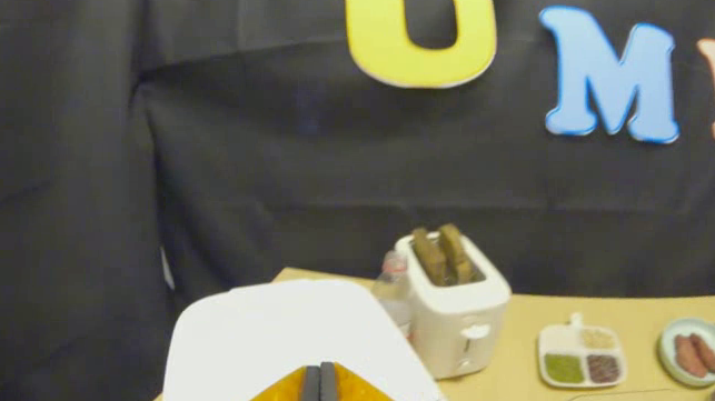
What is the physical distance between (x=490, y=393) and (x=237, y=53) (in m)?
0.980

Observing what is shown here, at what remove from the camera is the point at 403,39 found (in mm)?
709

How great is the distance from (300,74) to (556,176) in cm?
64.6

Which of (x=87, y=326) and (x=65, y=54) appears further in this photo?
(x=87, y=326)

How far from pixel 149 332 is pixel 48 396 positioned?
393 millimetres

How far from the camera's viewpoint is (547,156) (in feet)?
2.357

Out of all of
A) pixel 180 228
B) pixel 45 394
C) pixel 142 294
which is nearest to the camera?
pixel 45 394

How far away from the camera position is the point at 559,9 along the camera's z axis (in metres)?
0.592

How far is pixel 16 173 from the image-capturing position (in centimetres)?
47.6

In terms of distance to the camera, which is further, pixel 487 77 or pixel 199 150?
pixel 199 150

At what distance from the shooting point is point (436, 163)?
78.2 cm

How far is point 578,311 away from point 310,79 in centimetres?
84.4

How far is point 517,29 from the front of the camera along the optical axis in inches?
25.36

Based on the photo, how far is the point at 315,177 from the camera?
84.6 centimetres

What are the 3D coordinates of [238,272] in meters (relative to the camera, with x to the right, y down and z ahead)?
(-0.347, 0.241, 0.981)

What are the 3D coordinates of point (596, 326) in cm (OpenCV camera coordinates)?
(50.4, 28.2, 56.9)

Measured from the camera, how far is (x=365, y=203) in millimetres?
842
